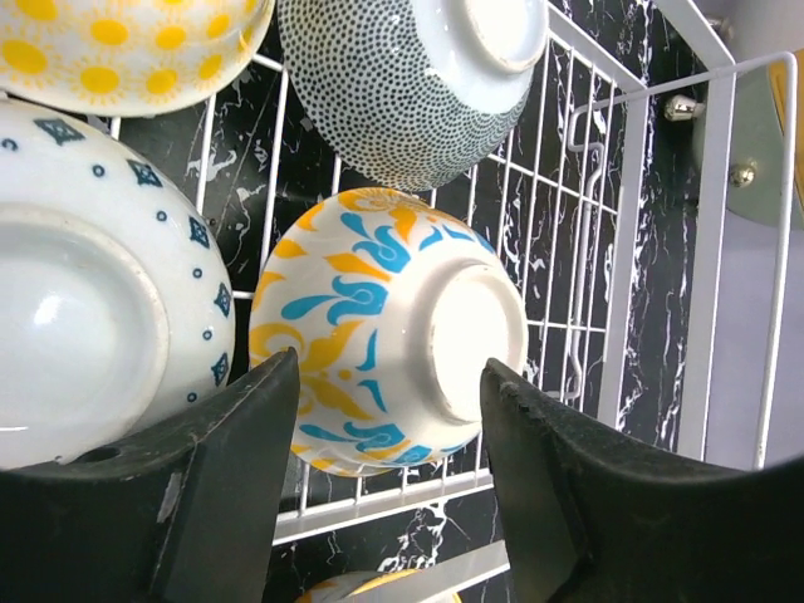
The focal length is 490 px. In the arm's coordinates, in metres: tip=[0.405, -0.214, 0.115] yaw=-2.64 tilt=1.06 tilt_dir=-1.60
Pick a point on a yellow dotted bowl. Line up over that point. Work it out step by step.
Yellow dotted bowl: pixel (102, 57)
Spot straight below the gripper: (378, 366)
Error right in the picture ≈ -0.070 m
Error up in the picture ≈ 0.083 m
Picture right, in the arm's axes = (cos(yaw), sin(yaw)) = (cos(-2.64), sin(-2.64)) = (-0.877, -0.481)
Picture up, in the arm's axes = (-sin(yaw), cos(yaw)) = (0.481, -0.877)
Move = error right × picture right + error up × picture up = -0.070 × (-0.877, -0.481) + 0.083 × (0.481, -0.877) = (0.101, -0.039) m
Target = tip + move = (0.405, -0.214) + (0.101, -0.039) = (0.506, -0.253) m
Length of the move = √(0.101² + (-0.039)²) = 0.108 m
Lined up before the move (within 0.02 m)? 0.108 ≥ 0.02, so no
